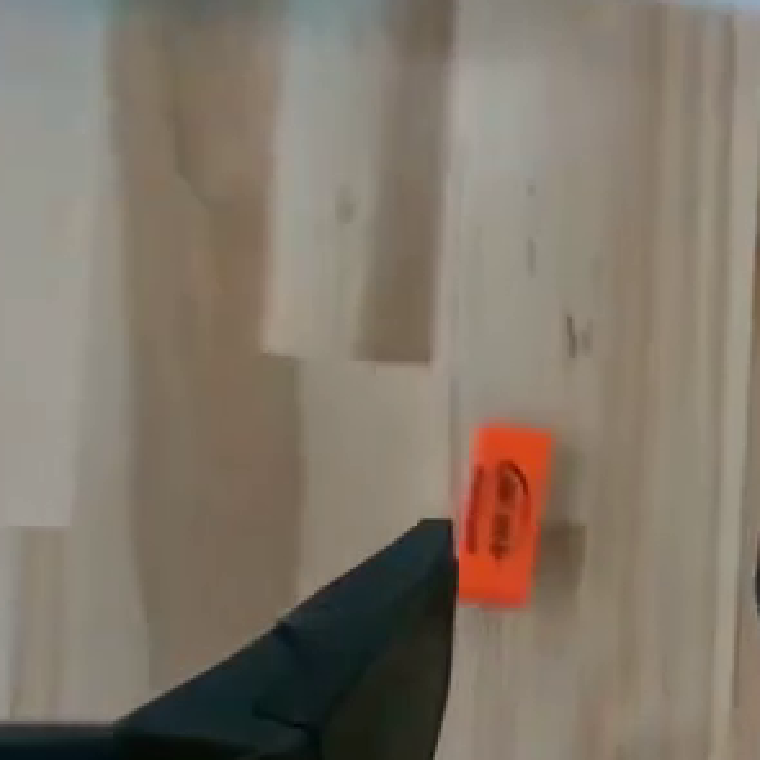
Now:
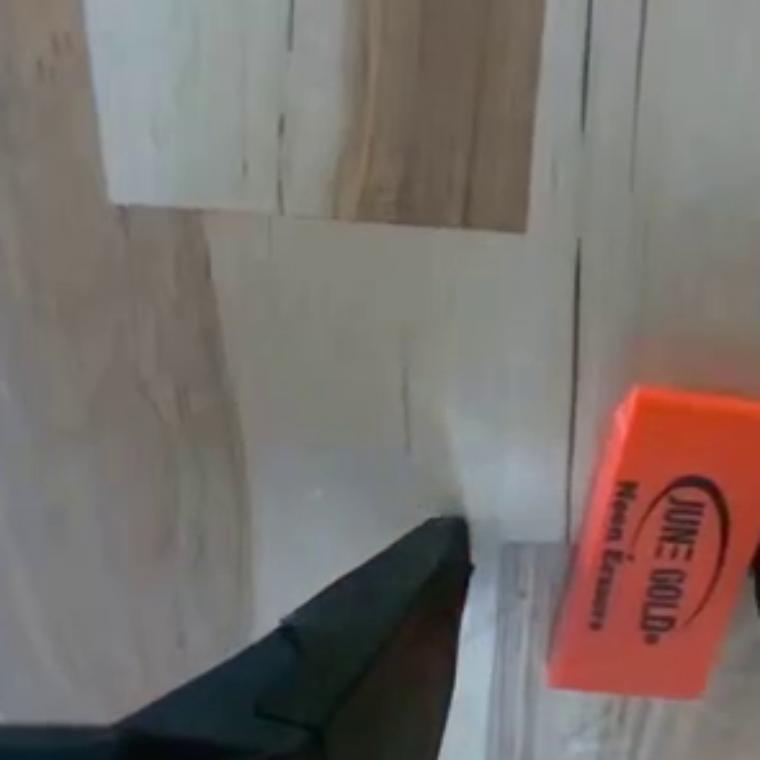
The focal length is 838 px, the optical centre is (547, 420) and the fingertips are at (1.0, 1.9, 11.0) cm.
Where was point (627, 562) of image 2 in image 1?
[483, 514]
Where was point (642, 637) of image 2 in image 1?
[494, 558]
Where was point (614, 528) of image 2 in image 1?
[475, 496]
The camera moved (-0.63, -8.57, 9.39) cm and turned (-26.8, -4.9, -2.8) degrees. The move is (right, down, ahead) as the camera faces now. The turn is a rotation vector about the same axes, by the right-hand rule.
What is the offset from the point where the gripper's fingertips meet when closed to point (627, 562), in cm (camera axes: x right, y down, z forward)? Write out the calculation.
In image 1: (483, 514)
Lens distortion: small
Corrected for the turn = (483, 514) rotated by (26.8, 4.9, 2.8) degrees = (560, 107)
Shift in y = 107 - 562 = -455 px
Pixels from centre = 107 - 420 = -313 px
Depth = (focal length * move down - pixels from centre * move ahead) / shift = (838 * (-8.57) - (-313) * 9.39) / (-455) = (-7181.66 - (-2939.07)) / (-455) = -4242.59 / (-455) = 9.3 cm
Right of the camera = (x - centre x) * depth / focal length = (627 - 547) * 9.3 / 838 = 0.9 cm
Down from the camera = (y - centre y) * depth / focal length = (562 - 420) * 9.3 / 838 = 1.6 cm
From the fingertips = (right, down, depth) - fingertips = (0.9, 1.6, 9.3) - (1.0, 1.9, 11.0) = (-0.1, -0.3, -1.7) cm
Between the fingers? yes
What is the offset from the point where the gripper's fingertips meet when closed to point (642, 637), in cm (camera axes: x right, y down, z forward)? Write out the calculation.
In image 1: (494, 558)
Lens distortion: small
Corrected for the turn = (494, 558) rotated by (26.8, 4.9, 2.8) degrees = (570, 156)
Shift in y = 156 - 637 = -481 px
Pixels from centre = 156 - 420 = -264 px
Depth = (focal length * move down - pixels from centre * move ahead) / shift = (838 * (-8.57) - (-264) * 9.39) / (-481) = (-7181.66 - (-2478.96)) / (-481) = -4702.7 / (-481) = 9.8 cm
Right of the camera = (x - centre x) * depth / focal length = (642 - 547) * 9.8 / 838 = 1.1 cm
Down from the camera = (y - centre y) * depth / focal length = (637 - 420) * 9.8 / 838 = 2.5 cm
From the fingertips = (right, down, depth) - fingertips = (1.1, 2.5, 9.8) - (1.0, 1.9, 11.0) = (0.1, 0.6, -1.2) cm
Between the fingers? yes
